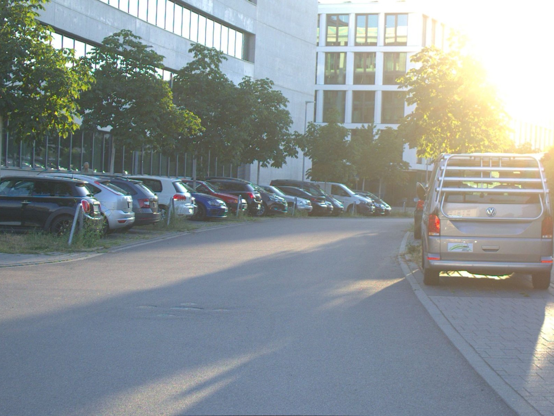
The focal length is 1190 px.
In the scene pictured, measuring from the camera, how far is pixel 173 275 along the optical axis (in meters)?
19.1

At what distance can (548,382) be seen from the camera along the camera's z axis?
9.36m

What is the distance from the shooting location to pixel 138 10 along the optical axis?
52.7 metres

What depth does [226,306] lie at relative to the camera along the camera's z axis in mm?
14556

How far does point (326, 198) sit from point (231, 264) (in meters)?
37.0

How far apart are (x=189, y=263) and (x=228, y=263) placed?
0.72 m

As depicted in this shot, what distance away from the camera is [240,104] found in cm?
4341

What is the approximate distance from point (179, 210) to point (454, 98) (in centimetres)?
1270

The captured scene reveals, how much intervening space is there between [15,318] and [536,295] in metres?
7.46

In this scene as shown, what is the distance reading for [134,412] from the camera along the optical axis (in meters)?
7.90

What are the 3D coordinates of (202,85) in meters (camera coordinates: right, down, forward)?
(-2.74, -4.44, 43.39)

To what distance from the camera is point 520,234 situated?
1678 centimetres

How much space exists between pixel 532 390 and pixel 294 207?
138 feet

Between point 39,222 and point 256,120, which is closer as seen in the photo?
point 39,222

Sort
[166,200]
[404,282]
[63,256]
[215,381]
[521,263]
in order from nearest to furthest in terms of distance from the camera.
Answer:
[215,381] → [521,263] → [404,282] → [63,256] → [166,200]

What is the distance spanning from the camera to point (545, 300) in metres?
16.3

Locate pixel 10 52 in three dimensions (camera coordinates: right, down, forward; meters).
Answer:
(-5.53, -3.21, 24.56)

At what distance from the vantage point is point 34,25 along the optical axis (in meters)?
24.1

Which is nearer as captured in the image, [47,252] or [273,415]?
[273,415]

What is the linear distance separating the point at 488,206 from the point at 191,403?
9317mm

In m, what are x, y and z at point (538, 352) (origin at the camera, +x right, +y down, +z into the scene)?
(2.44, 1.33, 11.08)

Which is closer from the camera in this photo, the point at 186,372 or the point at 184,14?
the point at 186,372

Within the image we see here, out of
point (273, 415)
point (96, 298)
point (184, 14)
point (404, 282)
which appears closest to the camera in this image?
point (273, 415)
